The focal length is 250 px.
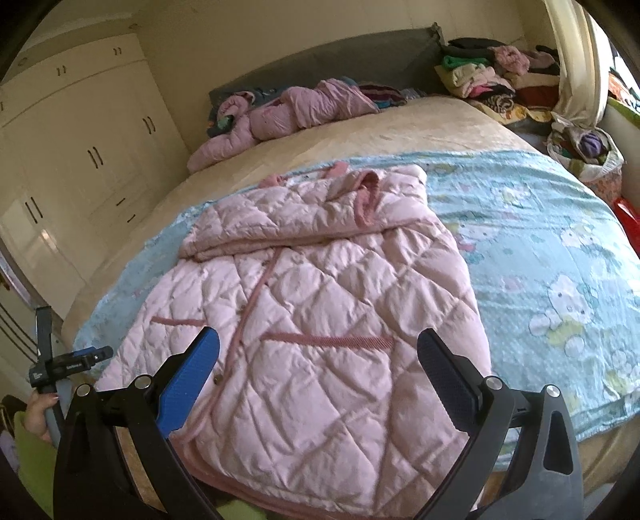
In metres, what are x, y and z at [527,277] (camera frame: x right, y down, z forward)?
(0.266, 0.017, 0.229)

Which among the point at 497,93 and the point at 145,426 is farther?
the point at 497,93

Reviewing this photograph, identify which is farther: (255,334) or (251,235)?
(251,235)

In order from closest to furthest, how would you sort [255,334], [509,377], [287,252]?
[509,377] < [255,334] < [287,252]

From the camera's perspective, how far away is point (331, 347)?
0.231m

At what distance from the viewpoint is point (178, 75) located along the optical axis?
1.829 meters

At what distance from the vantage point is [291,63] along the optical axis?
1583 millimetres

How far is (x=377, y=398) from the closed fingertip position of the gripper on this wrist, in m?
0.106

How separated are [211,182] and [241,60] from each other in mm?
1643

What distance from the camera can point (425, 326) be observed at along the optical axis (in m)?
0.211

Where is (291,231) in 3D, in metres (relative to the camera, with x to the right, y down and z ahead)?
(-0.040, -0.050, 0.377)

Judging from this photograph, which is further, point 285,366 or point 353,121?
point 353,121

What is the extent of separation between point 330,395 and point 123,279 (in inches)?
31.99

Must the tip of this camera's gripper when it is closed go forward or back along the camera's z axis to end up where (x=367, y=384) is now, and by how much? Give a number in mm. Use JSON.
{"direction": "forward", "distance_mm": 64}

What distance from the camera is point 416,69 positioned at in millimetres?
1347

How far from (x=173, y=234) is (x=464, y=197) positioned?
831 mm

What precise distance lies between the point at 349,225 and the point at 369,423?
25.1 centimetres

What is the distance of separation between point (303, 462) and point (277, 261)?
0.921 ft

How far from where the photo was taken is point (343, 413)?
0.180m

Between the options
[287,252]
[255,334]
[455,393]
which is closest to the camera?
[455,393]

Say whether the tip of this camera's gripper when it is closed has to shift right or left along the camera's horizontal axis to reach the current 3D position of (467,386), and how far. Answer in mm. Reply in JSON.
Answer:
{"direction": "right", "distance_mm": 49}

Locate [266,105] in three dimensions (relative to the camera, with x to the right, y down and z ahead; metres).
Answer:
(-0.354, -1.090, 1.420)

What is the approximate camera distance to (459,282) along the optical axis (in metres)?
0.232

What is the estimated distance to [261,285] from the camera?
34.0cm

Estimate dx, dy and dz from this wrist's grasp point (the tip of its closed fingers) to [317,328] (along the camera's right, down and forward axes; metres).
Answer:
(-0.002, 0.031, 0.123)

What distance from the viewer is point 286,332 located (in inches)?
10.23

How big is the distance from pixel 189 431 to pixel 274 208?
14.35 inches
